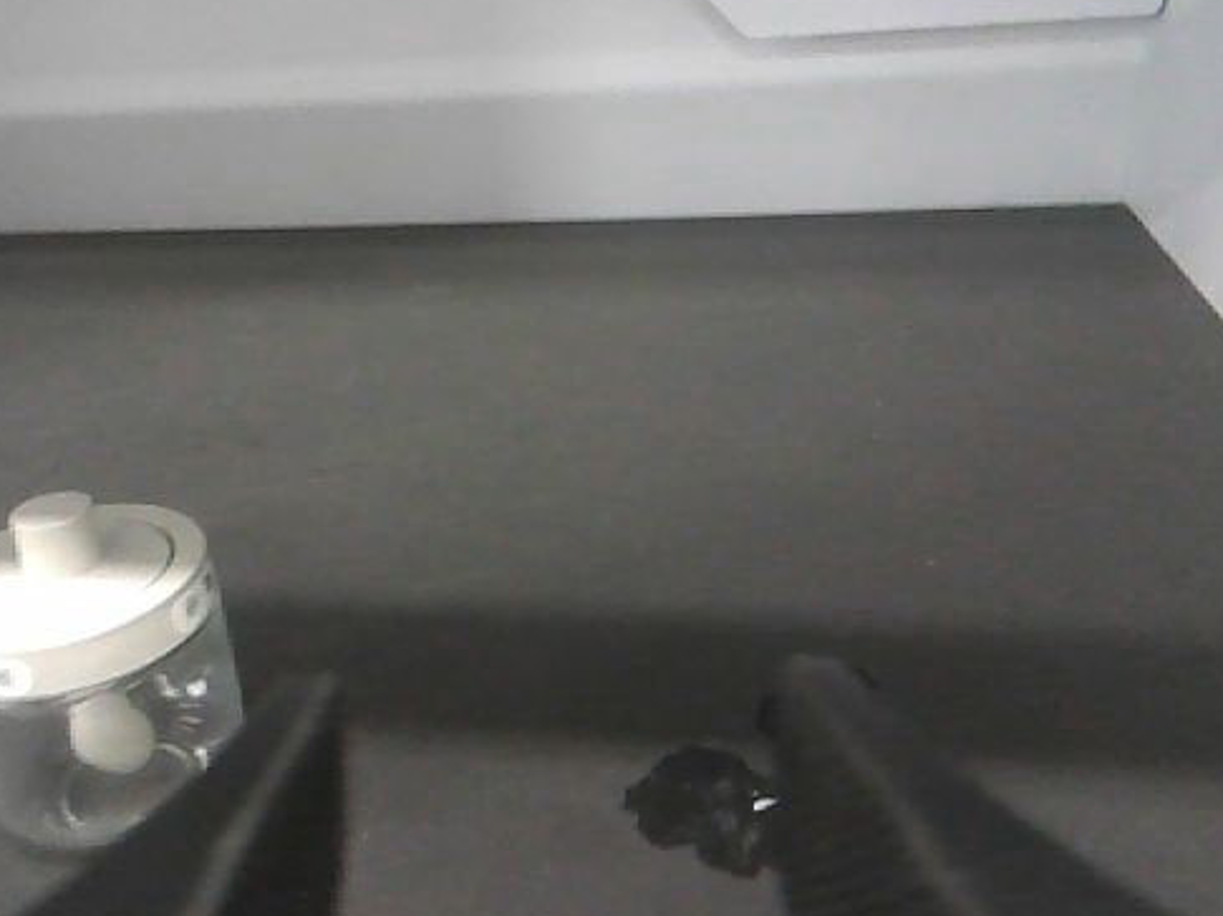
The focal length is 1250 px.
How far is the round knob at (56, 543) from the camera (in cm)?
39.1
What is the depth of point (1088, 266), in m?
0.77
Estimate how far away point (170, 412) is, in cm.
68.0
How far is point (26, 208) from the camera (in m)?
1.04
